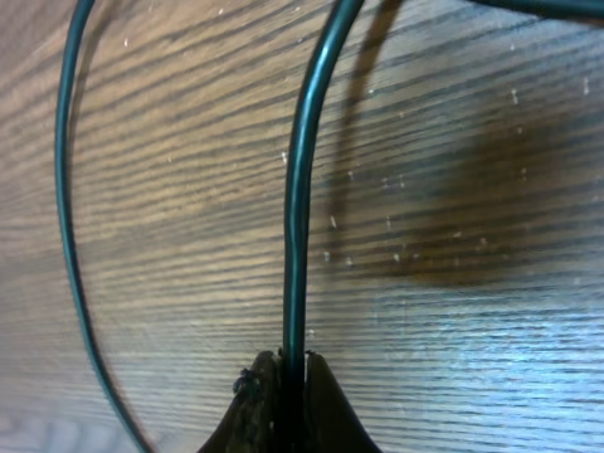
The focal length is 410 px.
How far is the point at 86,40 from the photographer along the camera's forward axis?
5.40 inches

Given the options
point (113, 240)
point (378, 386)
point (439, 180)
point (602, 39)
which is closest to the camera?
point (602, 39)

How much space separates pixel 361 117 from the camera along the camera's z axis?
105 millimetres

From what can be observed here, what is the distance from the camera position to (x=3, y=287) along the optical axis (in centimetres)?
20.7

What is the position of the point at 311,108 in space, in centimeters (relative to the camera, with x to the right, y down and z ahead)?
(0.2, -2.6, 9.0)

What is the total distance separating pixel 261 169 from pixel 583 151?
0.080m

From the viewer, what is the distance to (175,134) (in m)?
0.132

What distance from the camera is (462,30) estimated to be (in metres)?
0.090

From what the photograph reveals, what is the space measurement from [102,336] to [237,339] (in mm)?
75

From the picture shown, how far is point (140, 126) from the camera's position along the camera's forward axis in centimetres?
13.7

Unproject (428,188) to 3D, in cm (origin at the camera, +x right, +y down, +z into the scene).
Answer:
(3.2, -1.0, 10.3)

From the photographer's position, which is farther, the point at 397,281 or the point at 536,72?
the point at 397,281

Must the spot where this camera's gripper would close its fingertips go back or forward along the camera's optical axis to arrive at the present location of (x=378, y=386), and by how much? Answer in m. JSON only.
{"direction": "forward", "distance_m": 0.031}

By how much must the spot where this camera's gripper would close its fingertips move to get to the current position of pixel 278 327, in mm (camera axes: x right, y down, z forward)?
(-7, -1, 41)

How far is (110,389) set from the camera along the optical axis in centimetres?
18.9

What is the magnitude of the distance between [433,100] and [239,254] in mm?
75

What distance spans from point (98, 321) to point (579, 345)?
0.581ft

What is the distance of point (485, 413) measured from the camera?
11.3 centimetres

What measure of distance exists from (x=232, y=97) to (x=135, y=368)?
4.97 inches

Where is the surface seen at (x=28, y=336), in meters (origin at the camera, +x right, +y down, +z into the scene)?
(-0.142, 0.057, 0.210)

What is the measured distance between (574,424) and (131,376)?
0.165m

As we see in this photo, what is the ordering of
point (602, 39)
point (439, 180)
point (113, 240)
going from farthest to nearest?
point (113, 240), point (439, 180), point (602, 39)

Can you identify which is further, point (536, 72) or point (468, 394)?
point (468, 394)

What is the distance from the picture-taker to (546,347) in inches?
3.99

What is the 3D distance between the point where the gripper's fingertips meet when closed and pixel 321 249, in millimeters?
38

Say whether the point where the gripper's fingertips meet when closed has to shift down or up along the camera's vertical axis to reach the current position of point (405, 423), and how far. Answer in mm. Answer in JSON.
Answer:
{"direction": "down", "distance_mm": 26}

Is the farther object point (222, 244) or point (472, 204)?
point (222, 244)
